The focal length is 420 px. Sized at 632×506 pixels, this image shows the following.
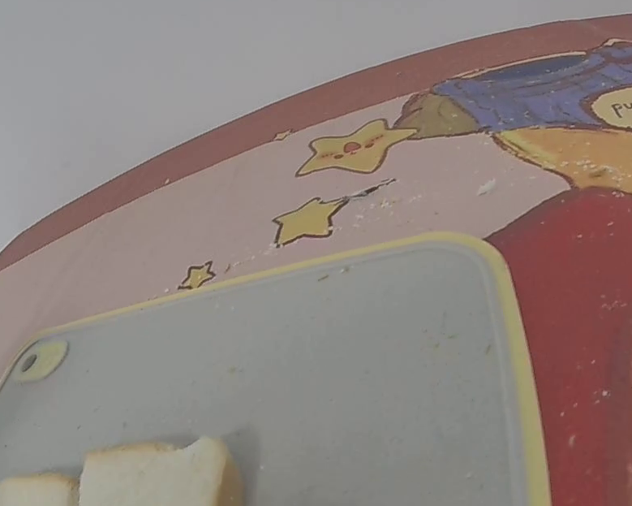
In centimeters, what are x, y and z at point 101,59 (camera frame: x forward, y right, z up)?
(37.6, -19.4, 19.8)

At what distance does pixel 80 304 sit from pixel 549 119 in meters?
0.275

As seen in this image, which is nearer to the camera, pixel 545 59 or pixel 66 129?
pixel 545 59

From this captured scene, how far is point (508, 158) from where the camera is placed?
183 millimetres

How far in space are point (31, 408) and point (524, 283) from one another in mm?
214

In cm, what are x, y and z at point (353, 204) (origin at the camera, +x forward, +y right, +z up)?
(19.7, 1.7, 2.2)

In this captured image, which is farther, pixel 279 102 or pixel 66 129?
pixel 66 129

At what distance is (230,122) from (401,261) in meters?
0.306

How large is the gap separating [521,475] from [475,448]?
0.012 m

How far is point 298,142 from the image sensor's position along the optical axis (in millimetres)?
287

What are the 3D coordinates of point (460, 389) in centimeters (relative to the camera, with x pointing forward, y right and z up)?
(10.1, 3.7, -3.2)

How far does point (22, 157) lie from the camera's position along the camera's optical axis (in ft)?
1.458

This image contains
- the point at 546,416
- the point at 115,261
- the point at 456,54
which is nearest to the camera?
the point at 546,416

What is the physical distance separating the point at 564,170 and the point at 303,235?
0.362 feet

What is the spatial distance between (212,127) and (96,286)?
22.1 centimetres

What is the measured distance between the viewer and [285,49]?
0.363 metres

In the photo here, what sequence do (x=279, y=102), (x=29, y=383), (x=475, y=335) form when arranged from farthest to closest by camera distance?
(x=279, y=102), (x=29, y=383), (x=475, y=335)

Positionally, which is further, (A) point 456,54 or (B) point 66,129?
(B) point 66,129

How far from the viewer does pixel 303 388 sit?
0.119 m

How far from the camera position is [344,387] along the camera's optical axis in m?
0.114

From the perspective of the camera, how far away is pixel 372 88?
0.319 meters

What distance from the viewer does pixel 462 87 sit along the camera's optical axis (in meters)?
0.264

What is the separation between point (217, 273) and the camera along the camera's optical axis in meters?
0.195
